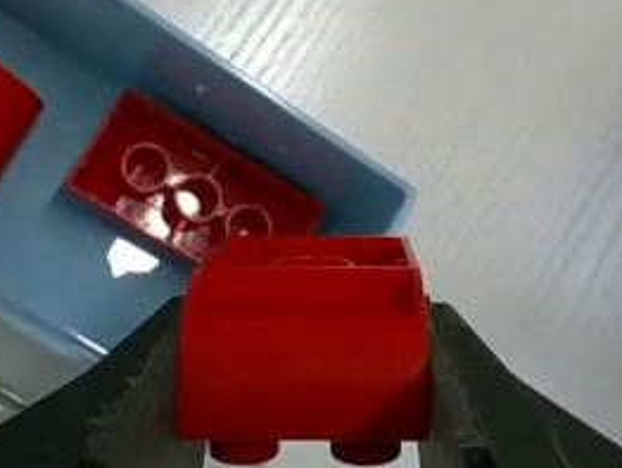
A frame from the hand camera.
Question: For this image, determine the depth of the point at (478, 186). Measure in centimeters. Format: JSON
Answer: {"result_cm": 30.3}

Question: What depth would a depth sensor at the camera report for the point at (229, 305), in centimeters? Format: JSON
Answer: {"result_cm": 12.7}

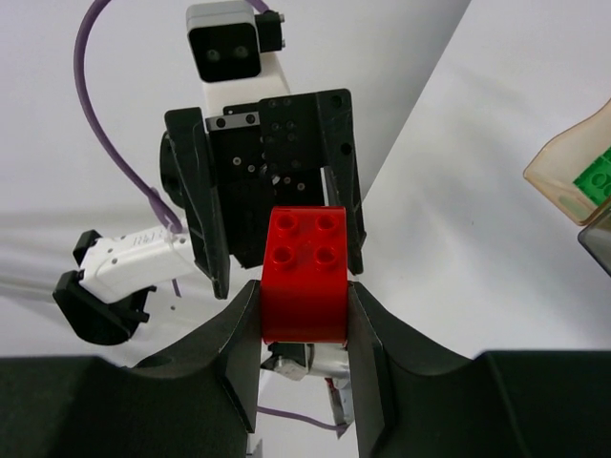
Question: For this image, determine the depth of the point at (221, 435). Measure in centimeters. Format: JSON
Answer: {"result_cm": 7.2}

Question: What depth would a depth sensor at the camera report for the point at (176, 16), in centimeters? Format: JSON
Answer: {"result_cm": 60.7}

